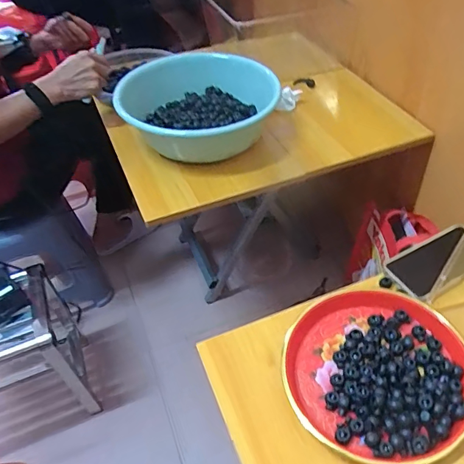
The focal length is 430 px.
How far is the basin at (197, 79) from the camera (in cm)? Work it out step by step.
Endpoints: (112, 103), (279, 103)
Actual size: about 32.6 cm
Size in pixels = 279 - 112 = 167 px
Depth = focal length * actual size / size in pixels = 430 * 32.6 / 167 = 83.9 cm
